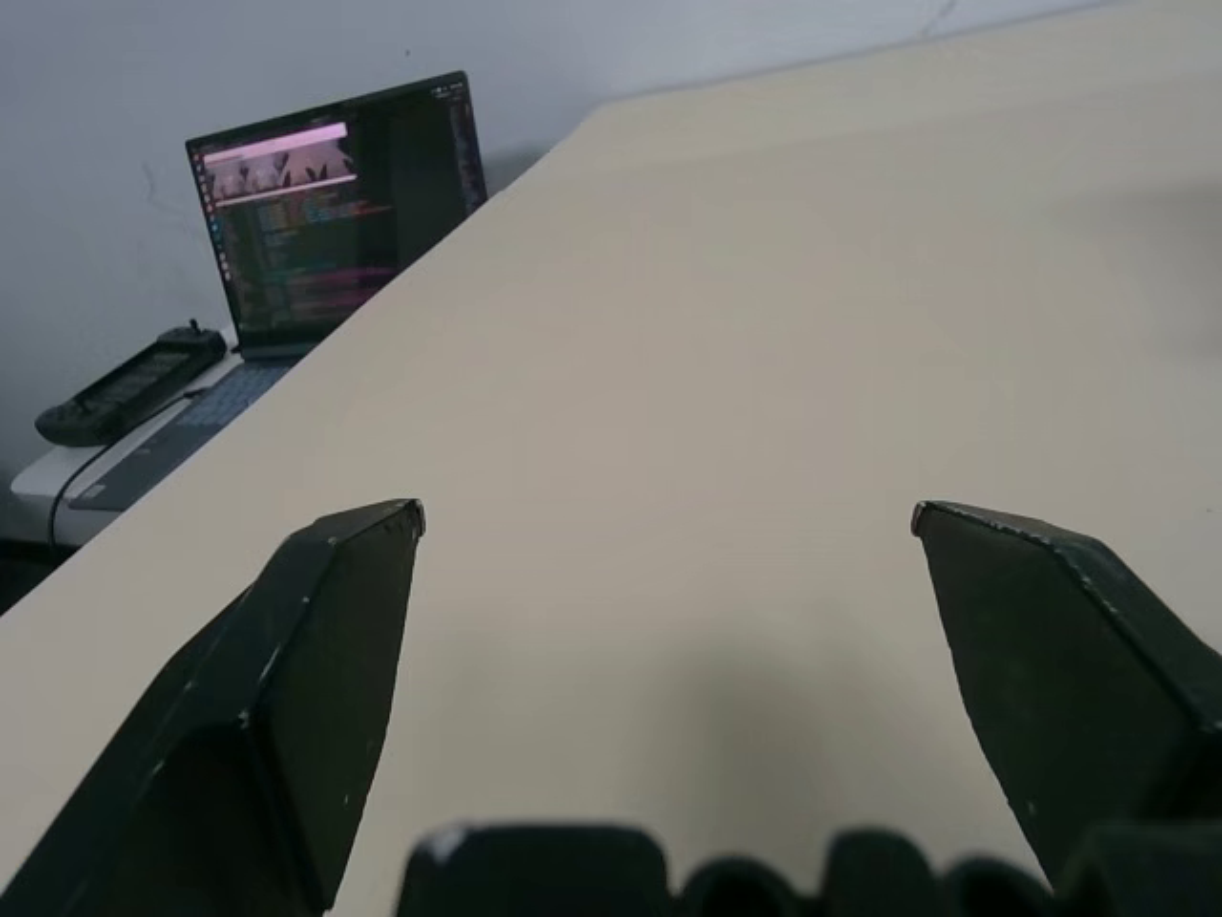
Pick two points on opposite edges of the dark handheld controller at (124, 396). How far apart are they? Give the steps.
Real size ~ 19.4 cm
Edge pixels: (53, 444), (220, 332)
Size in the image = sqrt((220 - 53)**2 + (444 - 332)**2) = 201 px
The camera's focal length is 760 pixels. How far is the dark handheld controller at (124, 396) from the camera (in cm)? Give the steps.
Distance from the camera = focal length * real size / size in the image = 760 * 19.4 / 201 = 73.4 cm
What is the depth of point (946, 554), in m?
0.097
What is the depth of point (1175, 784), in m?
0.060
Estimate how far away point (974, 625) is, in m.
0.089
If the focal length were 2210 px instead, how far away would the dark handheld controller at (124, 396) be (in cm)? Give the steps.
Distance from the camera = focal length * real size / size in the image = 2210 * 19.4 / 201 = 213.3 cm
